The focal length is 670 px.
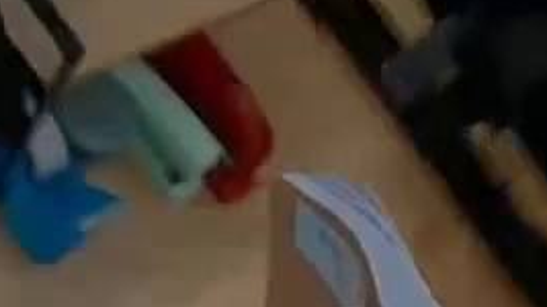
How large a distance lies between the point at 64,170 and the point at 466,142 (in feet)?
1.631

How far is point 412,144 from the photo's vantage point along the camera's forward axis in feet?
2.466

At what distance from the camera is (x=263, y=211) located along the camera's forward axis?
0.578 meters

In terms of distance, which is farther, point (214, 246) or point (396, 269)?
point (214, 246)

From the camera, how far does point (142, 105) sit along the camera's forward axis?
0.488 m

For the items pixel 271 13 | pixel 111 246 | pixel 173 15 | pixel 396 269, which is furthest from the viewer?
pixel 271 13

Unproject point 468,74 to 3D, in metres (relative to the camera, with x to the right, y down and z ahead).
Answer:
(0.199, -0.079, 0.675)

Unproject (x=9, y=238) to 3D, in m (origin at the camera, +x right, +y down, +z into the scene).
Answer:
(-0.171, 0.056, 0.438)

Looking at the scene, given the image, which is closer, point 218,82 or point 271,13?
point 218,82

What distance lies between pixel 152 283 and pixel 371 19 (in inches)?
17.26

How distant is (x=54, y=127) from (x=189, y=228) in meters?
0.145

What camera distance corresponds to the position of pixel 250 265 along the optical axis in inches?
21.41

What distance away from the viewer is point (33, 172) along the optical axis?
41.7 centimetres

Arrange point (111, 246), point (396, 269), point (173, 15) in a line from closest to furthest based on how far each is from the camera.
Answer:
1. point (396, 269)
2. point (173, 15)
3. point (111, 246)

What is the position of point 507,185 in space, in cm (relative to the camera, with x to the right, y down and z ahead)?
(29.5, 4.0, 81.7)

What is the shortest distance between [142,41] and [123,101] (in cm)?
11.2

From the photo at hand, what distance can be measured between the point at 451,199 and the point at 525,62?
0.181 m

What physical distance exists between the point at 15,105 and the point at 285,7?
1.413 feet

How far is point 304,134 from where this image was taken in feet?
2.143

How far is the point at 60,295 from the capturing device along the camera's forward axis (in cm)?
44.0

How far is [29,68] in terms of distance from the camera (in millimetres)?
331

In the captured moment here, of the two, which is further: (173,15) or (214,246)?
(214,246)

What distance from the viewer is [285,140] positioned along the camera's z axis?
63.3cm
